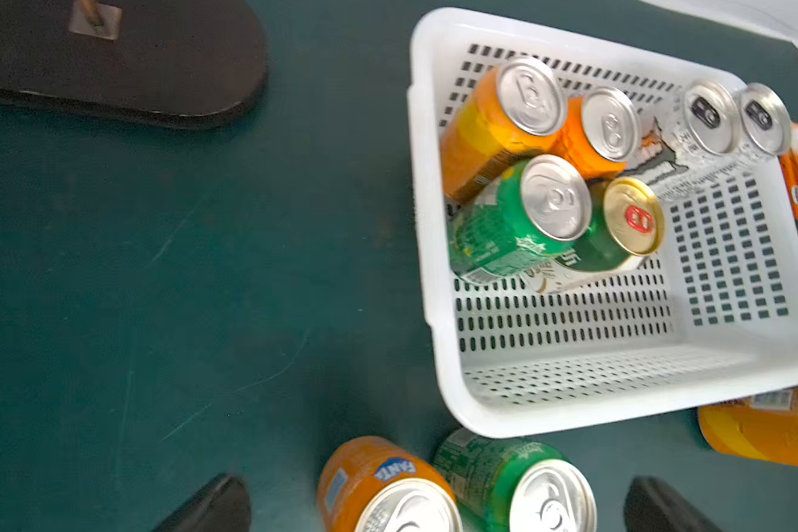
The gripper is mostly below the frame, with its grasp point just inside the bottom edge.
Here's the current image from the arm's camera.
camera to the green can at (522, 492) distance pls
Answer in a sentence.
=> The camera is separated from the green can at (522, 492) by 214mm.
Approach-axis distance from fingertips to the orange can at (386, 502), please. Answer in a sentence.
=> The forward distance from the fingertips along the approach axis to the orange can at (386, 502) is 59mm.
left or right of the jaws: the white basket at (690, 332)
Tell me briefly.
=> The white basket at (690, 332) lies to the gripper's right.
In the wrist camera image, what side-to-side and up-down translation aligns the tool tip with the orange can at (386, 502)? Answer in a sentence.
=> Relative to where the gripper currently aims, the orange can at (386, 502) lies 24mm left and 84mm down.
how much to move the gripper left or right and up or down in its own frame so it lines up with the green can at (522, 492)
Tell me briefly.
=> It's 45mm right and 106mm down.
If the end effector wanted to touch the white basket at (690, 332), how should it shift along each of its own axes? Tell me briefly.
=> It's 257mm right, 148mm down and 278mm forward.
